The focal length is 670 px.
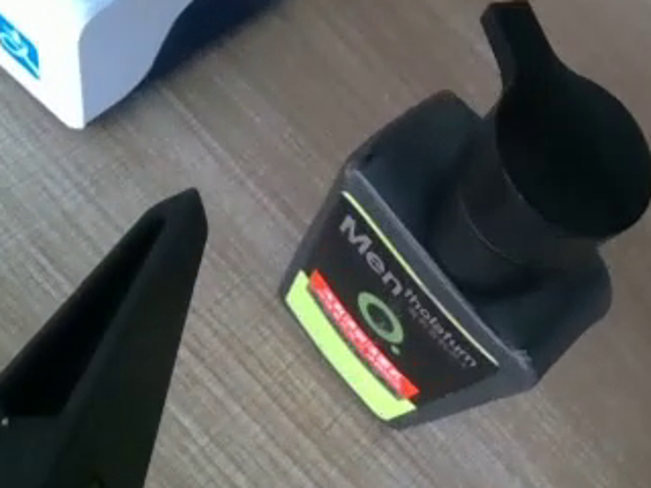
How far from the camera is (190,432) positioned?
0.653 feet

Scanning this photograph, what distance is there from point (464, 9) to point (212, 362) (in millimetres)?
180

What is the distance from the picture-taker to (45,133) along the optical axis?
0.729 ft

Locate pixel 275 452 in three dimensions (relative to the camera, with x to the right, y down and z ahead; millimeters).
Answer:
(-14, 62, 201)

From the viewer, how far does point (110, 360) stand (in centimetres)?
8.4

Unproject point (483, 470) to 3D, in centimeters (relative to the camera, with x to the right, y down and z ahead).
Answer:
(5.1, 7.3, 21.0)

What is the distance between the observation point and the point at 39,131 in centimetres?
22.2

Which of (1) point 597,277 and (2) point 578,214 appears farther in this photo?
(1) point 597,277

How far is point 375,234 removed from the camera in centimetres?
14.4

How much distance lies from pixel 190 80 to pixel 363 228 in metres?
0.124

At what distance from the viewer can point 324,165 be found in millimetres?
238

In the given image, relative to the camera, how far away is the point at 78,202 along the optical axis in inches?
8.50

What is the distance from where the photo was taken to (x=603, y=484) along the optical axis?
21.6 cm

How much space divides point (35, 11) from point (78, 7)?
14mm

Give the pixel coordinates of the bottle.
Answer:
(464, 275)

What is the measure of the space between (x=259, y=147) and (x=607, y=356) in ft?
0.480

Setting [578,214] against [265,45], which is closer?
[578,214]

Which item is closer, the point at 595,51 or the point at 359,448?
the point at 359,448
